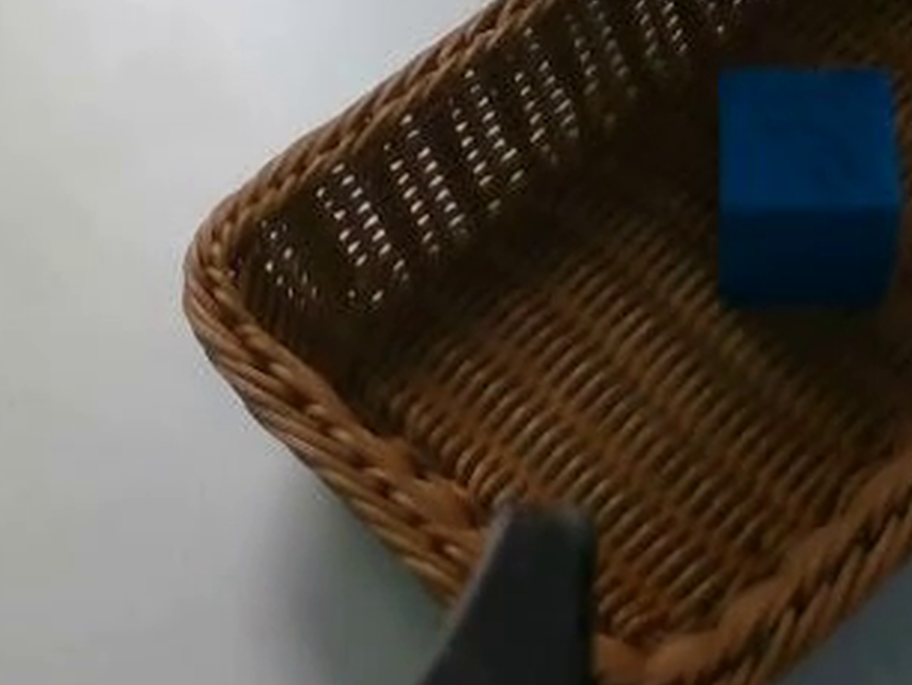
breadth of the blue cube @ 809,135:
50 millimetres
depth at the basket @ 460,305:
548 millimetres
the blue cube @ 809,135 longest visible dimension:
70 millimetres
